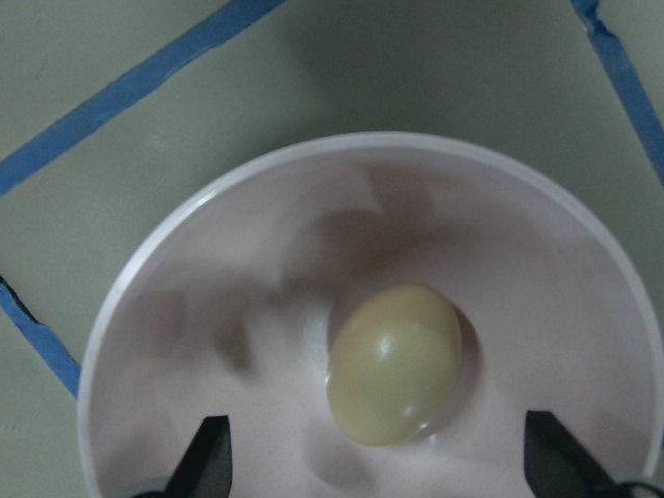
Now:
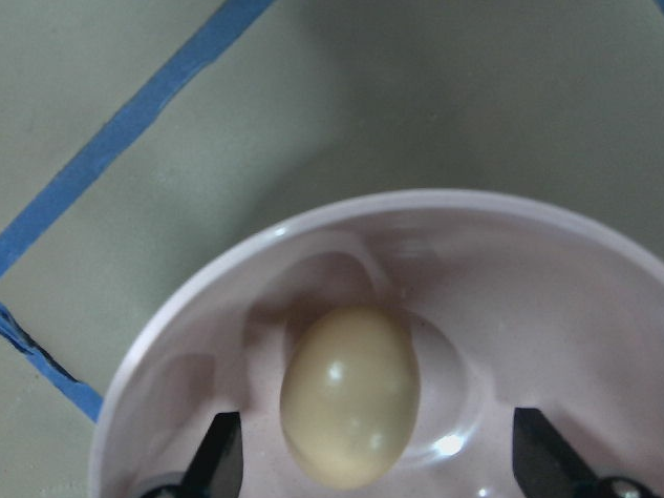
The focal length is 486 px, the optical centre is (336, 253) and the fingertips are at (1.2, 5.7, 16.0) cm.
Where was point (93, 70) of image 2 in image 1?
[108, 34]
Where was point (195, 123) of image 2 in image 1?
[196, 96]
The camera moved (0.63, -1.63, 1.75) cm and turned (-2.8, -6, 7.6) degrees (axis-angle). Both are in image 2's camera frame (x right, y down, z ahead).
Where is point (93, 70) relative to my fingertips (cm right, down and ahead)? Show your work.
In image 1: (108, 34)
Lens distortion: small
With the camera's turn undone = (108, 34) rotated by (2.8, 6, -7.6) degrees = (136, 44)
Parallax in x = 136 - 93 = 43 px
Pixels from centre = 136 - 336 = -200 px
Depth = (focal length · move right - pixels from centre · move ahead) / parallax = (486 · 0.63 - (-200) · 1.75) / 43 = (306.18 - (-350)) / 43 = 656.18 / 43 = 15.3 cm
Right of the camera = (x - centre x) · depth / focal length = (93 - 336) · 15.3 / 486 = -7.7 cm
Down from the camera = (y - centre y) · depth / focal length = (70 - 253) · 15.3 / 486 = -5.8 cm
From the fingertips = (right, down, depth) - fingertips = (-7.7, -5.8, 15.3) - (1.2, 5.7, 16.0) = (-8.9, -11.5, -0.7) cm
Would closing now pinch that exact spot? no
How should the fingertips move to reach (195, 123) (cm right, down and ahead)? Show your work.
In image 1: (196, 96)
Lens distortion: small
With the camera's turn undone = (196, 96) rotated by (2.8, 6, -7.6) degrees = (227, 90)
Parallax in y = 90 - 123 = -33 px
Pixels from centre = 90 - 253 = -163 px
Depth = (focal length · move down - pixels from centre · move ahead) / parallax = (486 · (-1.63) - (-163) · 1.75) / (-33) = (-792.18 - (-285.25)) / (-33) = -506.93 / (-33) = 15.4 cm
Right of the camera = (x - centre x) · depth / focal length = (195 - 336) · 15.4 / 486 = -4.5 cm
Down from the camera = (y - centre y) · depth / focal length = (123 - 253) · 15.4 / 486 = -4.1 cm
From the fingertips = (right, down, depth) - fingertips = (-4.5, -4.1, 15.4) - (1.2, 5.7, 16.0) = (-5.7, -9.8, -0.6) cm
Would closing now pinch that exact spot? no
